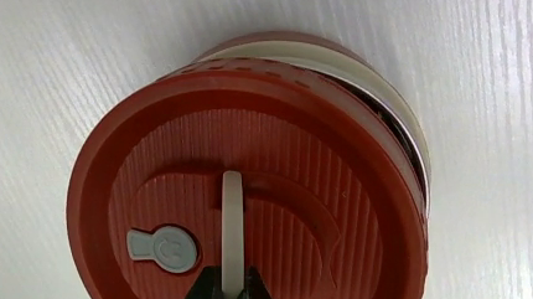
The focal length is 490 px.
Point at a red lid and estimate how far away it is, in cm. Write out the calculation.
Location: (335, 206)
Opposite edges: (69, 185), (425, 231)
Span in the image = sqrt((425 - 69)^2 + (231 - 185)^2) = 359 px
Actual span: about 10.8 cm
Distance from the camera = focal length * actual span / span in the image = 490 * 10.8 / 359 = 14.7 cm
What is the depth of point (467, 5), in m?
0.184
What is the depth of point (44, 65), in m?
0.215
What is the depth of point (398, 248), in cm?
14.0
